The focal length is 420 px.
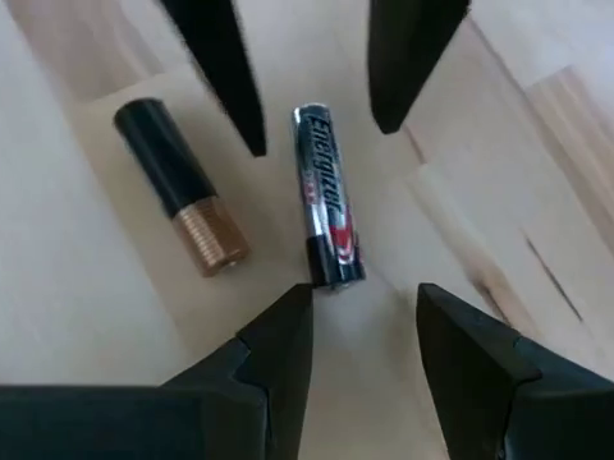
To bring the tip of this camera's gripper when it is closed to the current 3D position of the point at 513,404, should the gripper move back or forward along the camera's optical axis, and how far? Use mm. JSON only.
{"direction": "back", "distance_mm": 51}

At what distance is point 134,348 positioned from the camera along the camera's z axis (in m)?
0.106

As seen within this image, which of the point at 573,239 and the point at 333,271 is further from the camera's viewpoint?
the point at 573,239

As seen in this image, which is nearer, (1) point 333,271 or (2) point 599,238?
(1) point 333,271

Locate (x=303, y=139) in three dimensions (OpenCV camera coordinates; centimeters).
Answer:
(-0.1, -2.4, 11.1)

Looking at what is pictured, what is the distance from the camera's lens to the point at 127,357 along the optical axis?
10.5 cm

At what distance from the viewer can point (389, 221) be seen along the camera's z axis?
0.120m

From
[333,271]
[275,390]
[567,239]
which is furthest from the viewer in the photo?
[567,239]

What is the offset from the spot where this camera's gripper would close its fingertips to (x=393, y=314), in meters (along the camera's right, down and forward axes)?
(0.009, 0.004, 0.005)

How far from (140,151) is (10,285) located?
0.047 meters

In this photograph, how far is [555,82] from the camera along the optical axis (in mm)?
138

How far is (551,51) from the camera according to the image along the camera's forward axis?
14.1 cm

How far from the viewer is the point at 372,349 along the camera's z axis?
11.1 centimetres

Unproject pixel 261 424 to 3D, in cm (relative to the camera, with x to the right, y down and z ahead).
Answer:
(-0.6, 2.8, 5.9)

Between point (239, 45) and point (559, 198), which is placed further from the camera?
point (559, 198)

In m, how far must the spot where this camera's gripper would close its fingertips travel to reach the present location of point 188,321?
0.046

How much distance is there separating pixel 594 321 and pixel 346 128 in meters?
0.094

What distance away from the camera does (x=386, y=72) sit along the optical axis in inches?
3.88

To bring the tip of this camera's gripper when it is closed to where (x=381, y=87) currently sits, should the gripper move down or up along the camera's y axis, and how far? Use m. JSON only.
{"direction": "up", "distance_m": 0.054}

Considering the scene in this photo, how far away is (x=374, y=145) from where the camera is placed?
126 mm

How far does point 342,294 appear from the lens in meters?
0.114

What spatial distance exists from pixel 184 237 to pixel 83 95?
55 mm

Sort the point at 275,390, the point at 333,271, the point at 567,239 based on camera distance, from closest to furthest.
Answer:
1. the point at 275,390
2. the point at 333,271
3. the point at 567,239

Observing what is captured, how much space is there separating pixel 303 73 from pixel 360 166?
0.114 feet

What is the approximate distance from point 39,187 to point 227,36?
2.84 inches

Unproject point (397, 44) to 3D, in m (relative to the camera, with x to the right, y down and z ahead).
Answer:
(0.020, -0.042, 0.092)

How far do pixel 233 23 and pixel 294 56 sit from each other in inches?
2.34
